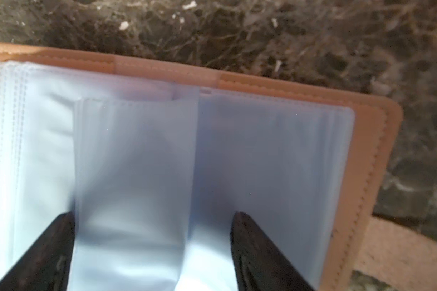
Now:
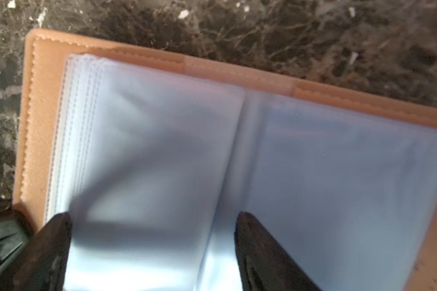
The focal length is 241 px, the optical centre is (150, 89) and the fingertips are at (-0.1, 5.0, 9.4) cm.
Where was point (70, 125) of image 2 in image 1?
[1, 135]
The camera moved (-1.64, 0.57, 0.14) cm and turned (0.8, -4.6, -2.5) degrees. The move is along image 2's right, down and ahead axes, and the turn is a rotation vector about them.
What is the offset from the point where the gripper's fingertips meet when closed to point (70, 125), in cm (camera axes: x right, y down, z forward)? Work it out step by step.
Match in image 1: (1, 135)
Lens distortion: small
Without the rotation = (1, 135) rotated by (-0.8, 4.6, 2.5) degrees = (24, 130)
Shift in x = 24 − 70 = -46 px
Pixels from centre = 24 − 150 = -126 px
Depth = (focal length × move right − pixels from centre × move ahead) / shift = (241 × (-1.64) − (-126) × 0.14) / (-46) = (-395.24 − (-17.64)) / (-46) = -377.6 / (-46) = 8.2 cm
Right of the camera = (x − centre x) × depth / focal length = (70 − 150) × 8.2 / 241 = -2.7 cm
Down from the camera = (y − centre y) × depth / focal length = (125 − 89) × 8.2 / 241 = 1.2 cm
Offset = (right, down, depth) − fingertips = (-2.7, 1.2, 8.2) − (-0.1, 5.0, 9.4) = (-2.6, -3.8, -1.2) cm
Is that point where the fingertips would close? no
